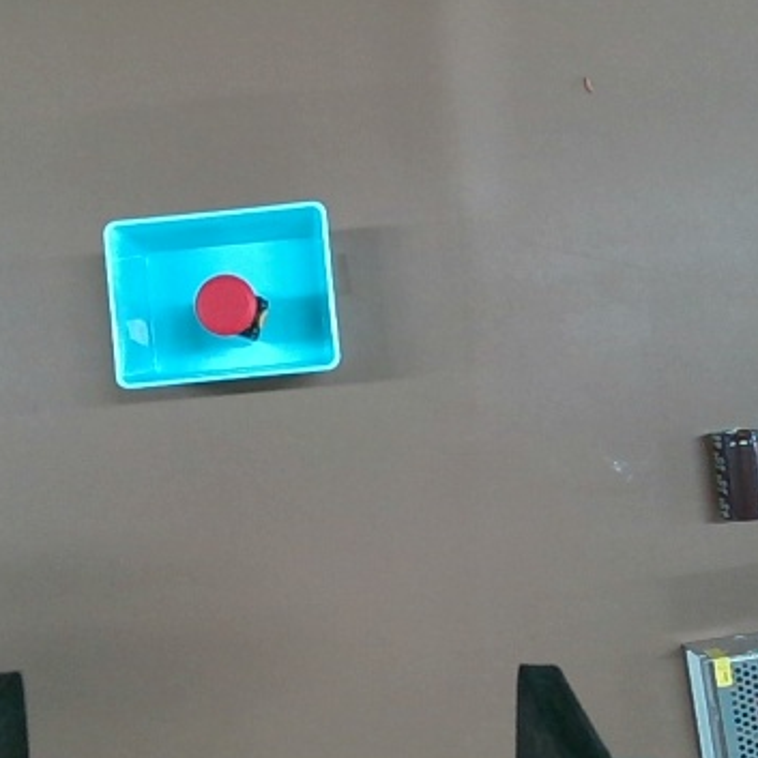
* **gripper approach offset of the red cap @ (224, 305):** 0.37 meters.
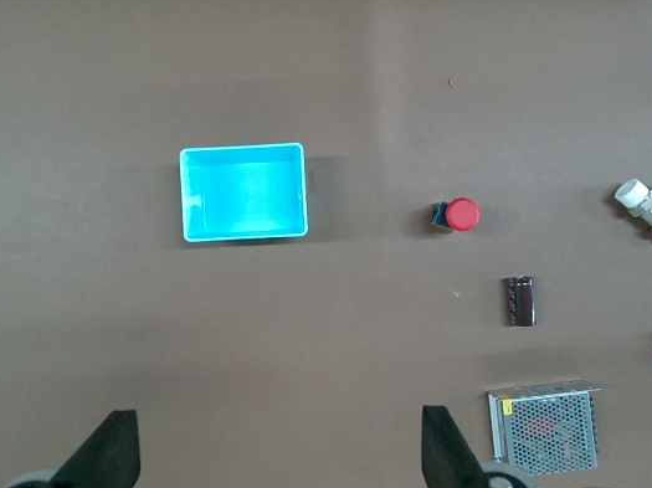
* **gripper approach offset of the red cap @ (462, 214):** 0.39 meters.
